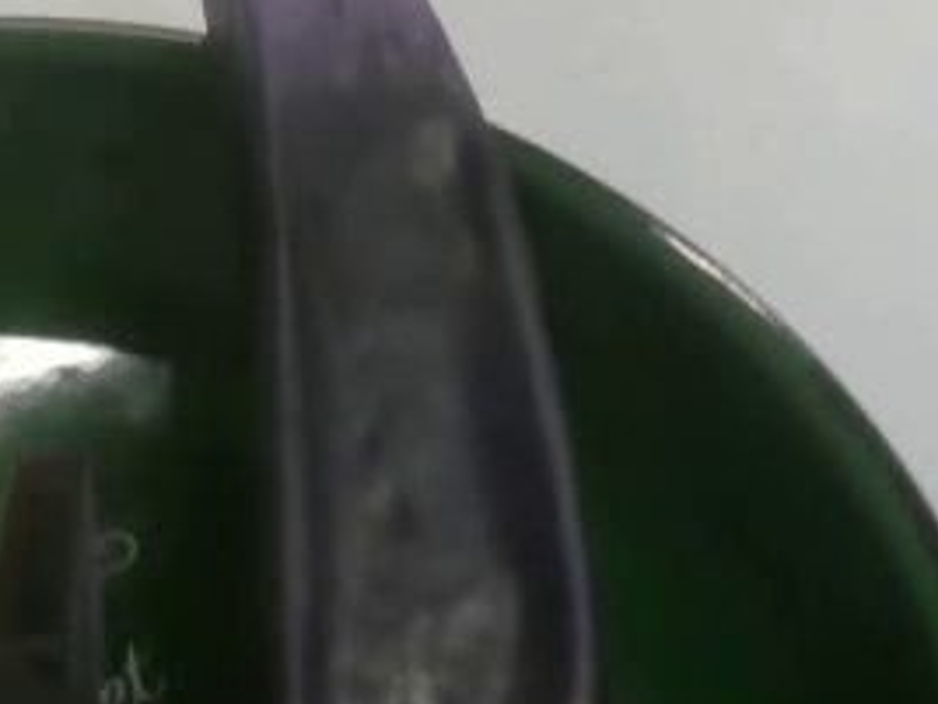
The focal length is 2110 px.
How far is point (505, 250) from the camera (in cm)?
25.7
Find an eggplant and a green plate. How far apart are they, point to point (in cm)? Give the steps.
Eggplant: pixel (435, 663), depth ≈ 21.5 cm
Green plate: pixel (40, 180), depth ≈ 31.2 cm
Gap in the image plane ≈ 6.5 cm
Depth gap = 31.2 − 21.5 = 9.7 cm
Straight-line distance = √(gap in the image plane² + depth gap²) = √(6.5² + 9.7²) = 11.7 cm
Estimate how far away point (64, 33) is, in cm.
31.6
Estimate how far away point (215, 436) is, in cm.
29.6
